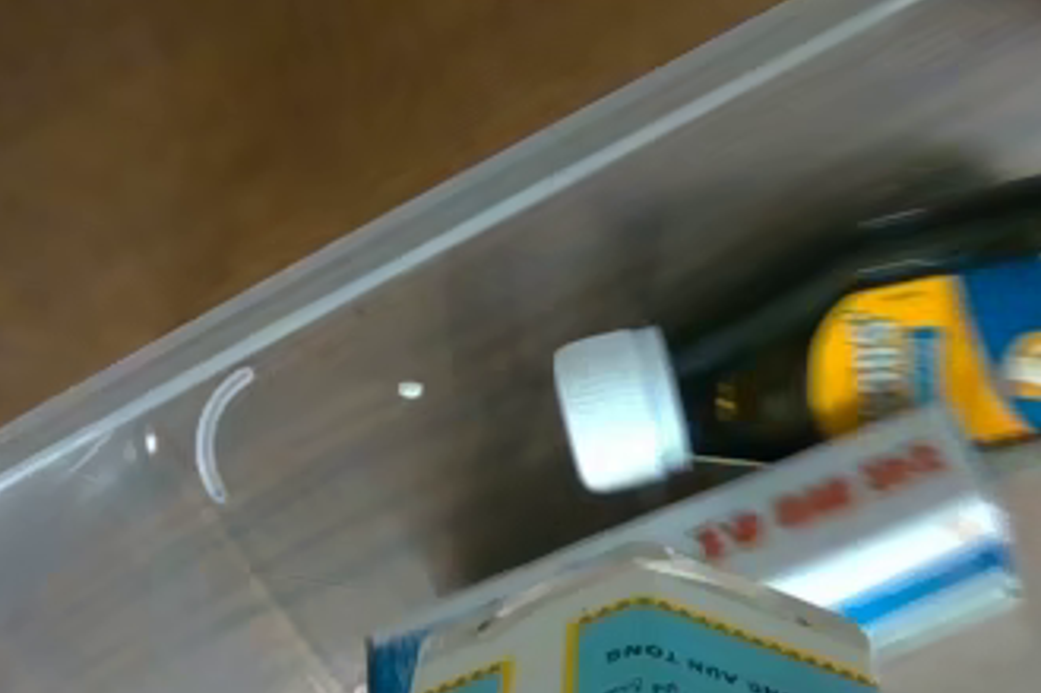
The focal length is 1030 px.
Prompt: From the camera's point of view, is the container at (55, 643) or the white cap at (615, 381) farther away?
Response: container

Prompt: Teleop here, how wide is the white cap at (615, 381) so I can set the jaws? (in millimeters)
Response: 22

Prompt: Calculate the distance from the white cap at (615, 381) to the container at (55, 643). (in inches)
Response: 5.8

